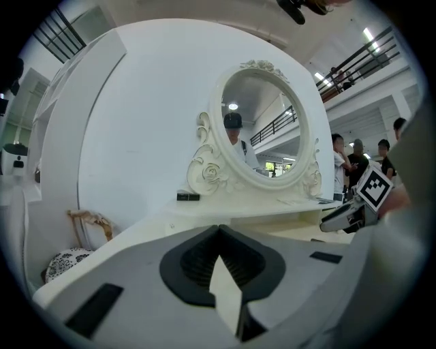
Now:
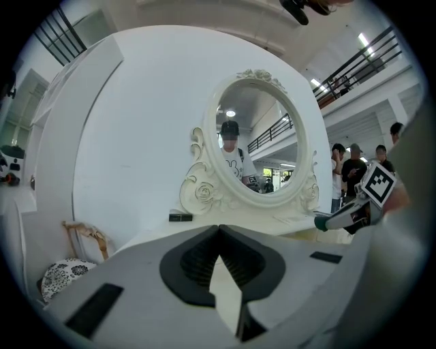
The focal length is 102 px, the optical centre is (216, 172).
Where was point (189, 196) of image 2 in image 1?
[196, 177]
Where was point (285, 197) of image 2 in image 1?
[289, 180]
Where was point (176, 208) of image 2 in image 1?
[183, 188]
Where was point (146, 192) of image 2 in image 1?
[153, 175]
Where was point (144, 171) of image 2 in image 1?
[151, 155]
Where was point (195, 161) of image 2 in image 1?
[202, 143]
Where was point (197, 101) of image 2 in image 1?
[203, 89]
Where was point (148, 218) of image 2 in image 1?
[155, 201]
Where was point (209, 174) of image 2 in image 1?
[215, 155]
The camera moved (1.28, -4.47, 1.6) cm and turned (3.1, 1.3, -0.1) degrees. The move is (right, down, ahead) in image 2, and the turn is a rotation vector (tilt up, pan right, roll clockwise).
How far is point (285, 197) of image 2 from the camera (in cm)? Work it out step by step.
Same point in image 1: (289, 180)
Lens distortion: too large to triangulate
Estimated depth: about 36.3 cm
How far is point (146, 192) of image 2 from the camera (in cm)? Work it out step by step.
Same point in image 1: (153, 175)
Lens distortion: too large to triangulate
Estimated depth: about 34.1 cm
